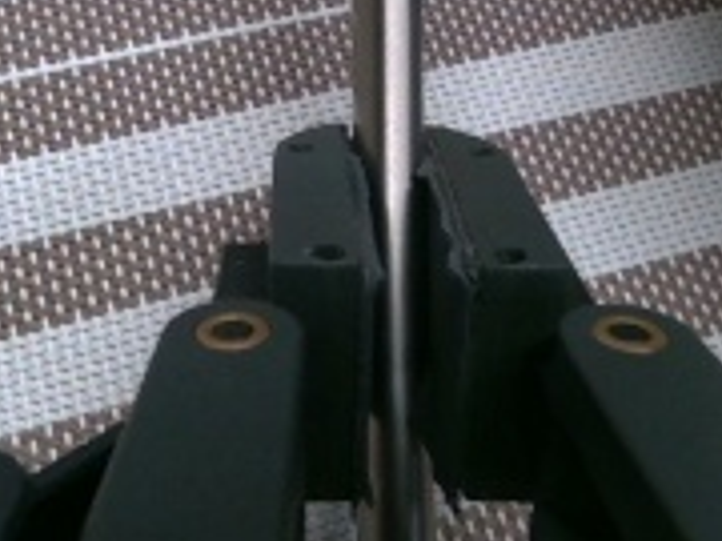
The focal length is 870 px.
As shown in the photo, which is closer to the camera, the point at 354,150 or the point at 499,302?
the point at 499,302

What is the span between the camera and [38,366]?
104 millimetres

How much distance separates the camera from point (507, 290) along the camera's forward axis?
7.7 cm

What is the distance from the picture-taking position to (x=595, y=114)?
122 millimetres

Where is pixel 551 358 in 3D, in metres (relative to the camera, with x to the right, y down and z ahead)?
(0.016, 0.007, 0.076)

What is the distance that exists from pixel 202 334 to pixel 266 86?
53 mm

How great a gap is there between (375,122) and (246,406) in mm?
41

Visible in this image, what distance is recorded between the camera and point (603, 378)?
0.227ft

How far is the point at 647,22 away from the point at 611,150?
2.2cm

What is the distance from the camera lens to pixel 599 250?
0.385 ft

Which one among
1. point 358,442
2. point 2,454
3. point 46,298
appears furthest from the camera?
point 46,298

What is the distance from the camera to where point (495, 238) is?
8.1 centimetres

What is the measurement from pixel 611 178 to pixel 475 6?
0.103 feet

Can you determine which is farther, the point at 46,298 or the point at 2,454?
the point at 46,298

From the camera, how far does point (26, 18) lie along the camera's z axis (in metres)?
0.115

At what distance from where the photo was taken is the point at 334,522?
3.67 inches

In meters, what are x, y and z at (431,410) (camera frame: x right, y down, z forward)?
(0.007, 0.014, 0.090)

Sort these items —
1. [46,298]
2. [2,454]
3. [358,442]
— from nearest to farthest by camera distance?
1. [2,454]
2. [358,442]
3. [46,298]

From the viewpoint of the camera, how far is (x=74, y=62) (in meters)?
0.114

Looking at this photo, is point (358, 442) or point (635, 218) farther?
point (635, 218)

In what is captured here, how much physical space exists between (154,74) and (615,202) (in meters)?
0.065

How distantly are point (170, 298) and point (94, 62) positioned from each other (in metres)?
0.034

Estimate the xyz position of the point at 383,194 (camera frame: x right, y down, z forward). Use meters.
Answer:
(0.002, -0.008, 0.094)
